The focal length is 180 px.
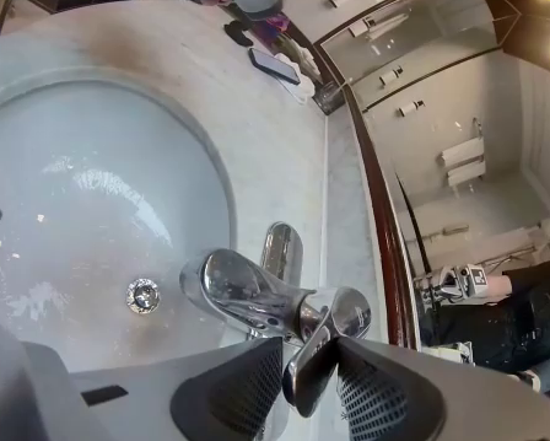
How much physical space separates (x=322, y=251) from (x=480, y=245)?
5.420ft

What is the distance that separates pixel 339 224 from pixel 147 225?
312 millimetres

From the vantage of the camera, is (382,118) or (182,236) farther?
(382,118)

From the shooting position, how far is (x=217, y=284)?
7.8 cm

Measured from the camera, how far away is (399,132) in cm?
106.6

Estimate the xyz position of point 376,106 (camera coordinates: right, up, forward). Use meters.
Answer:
(0.627, 0.769, 1.014)

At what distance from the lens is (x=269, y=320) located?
112 mm

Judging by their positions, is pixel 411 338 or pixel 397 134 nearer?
pixel 411 338

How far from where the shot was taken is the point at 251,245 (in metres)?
0.218

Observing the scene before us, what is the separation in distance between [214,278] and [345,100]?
2.628 feet

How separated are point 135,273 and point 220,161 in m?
0.209

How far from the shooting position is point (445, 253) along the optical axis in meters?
1.129

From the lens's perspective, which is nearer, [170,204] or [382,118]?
[170,204]

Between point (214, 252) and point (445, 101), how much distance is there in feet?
4.965

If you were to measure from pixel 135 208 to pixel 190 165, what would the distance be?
0.105 metres

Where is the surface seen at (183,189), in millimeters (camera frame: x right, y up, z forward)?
(-127, 43, 252)

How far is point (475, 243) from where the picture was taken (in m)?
0.949

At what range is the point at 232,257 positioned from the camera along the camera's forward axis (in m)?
0.090

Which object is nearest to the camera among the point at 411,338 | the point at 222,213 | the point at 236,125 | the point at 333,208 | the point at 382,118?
the point at 411,338

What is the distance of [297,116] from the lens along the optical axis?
1.564ft

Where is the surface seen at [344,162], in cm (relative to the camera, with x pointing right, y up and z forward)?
(16.1, 14.1, 41.7)

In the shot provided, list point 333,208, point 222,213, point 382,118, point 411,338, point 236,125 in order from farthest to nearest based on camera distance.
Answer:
1. point 382,118
2. point 333,208
3. point 236,125
4. point 222,213
5. point 411,338

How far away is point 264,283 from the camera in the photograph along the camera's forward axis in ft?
0.352
